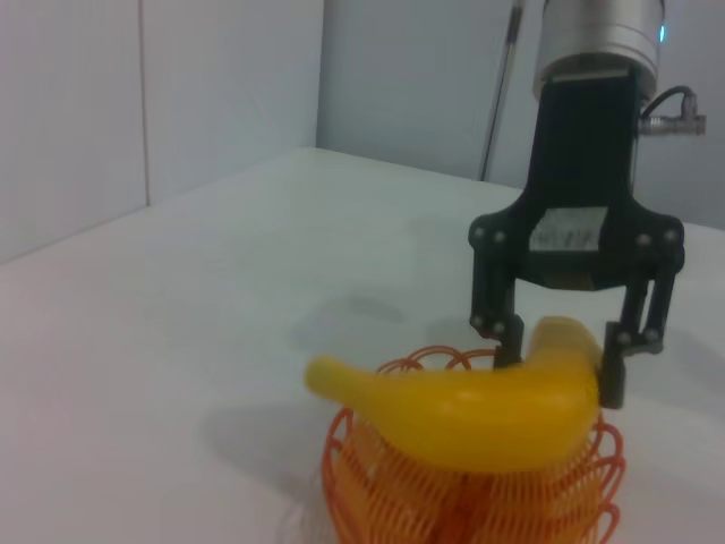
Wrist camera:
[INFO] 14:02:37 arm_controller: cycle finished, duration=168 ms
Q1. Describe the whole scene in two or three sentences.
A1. A dark two-fingered robot gripper hangs over a white surface, with a yellow banana-shaped object at its fingers. Below it is an orange-red woven basket with a looped rim. Plain white and grey panels stand behind the surface.

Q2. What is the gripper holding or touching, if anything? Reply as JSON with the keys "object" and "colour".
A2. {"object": "banana-shaped item", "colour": "yellow"}

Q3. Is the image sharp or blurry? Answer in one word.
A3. Blurry

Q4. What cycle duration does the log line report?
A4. The log line reports a cycle duration of 168 ms.

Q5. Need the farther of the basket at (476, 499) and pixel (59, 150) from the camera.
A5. Given the basket at (476, 499) and pixel (59, 150), the farther one from the lens is pixel (59, 150).

